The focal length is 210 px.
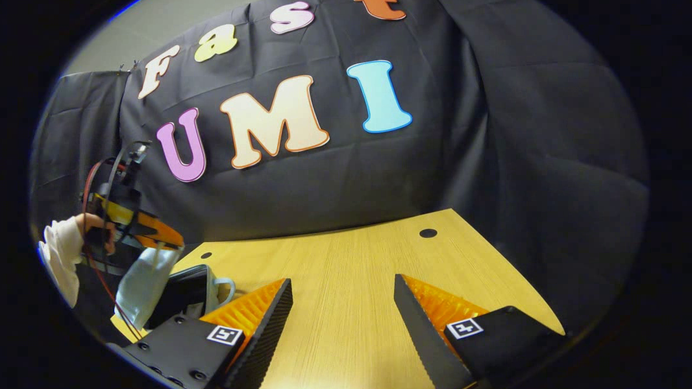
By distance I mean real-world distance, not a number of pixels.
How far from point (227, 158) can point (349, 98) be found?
1.682 ft

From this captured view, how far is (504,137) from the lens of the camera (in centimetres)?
58.7

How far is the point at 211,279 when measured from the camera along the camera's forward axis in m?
0.446

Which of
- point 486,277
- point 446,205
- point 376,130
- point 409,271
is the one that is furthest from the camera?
point 446,205

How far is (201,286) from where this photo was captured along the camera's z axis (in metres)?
0.456

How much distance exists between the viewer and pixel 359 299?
1.331 feet

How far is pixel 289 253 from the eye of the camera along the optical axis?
0.661 metres

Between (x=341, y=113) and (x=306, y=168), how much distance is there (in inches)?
9.77

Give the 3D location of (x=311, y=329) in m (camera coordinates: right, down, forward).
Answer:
(-0.068, 0.311, 0.336)

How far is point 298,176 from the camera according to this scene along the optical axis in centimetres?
70.4

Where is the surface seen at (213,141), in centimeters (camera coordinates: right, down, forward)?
(-51.6, -23.3, 67.1)

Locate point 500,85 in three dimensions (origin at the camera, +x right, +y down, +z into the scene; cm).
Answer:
(57.5, -44.9, 50.7)

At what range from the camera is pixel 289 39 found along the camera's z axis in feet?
1.960

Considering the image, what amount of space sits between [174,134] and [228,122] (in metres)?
0.309

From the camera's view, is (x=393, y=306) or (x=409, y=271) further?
(x=409, y=271)

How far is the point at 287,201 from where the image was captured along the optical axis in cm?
73.1

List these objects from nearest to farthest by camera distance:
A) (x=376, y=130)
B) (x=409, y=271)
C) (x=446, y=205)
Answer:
(x=409, y=271) → (x=376, y=130) → (x=446, y=205)

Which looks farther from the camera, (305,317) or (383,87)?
(383,87)

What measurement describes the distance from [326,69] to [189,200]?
0.841 metres

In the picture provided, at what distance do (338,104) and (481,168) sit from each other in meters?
0.609

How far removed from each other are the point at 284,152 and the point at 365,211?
37.3 cm

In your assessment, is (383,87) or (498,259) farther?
(383,87)

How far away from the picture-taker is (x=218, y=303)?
1.285 feet
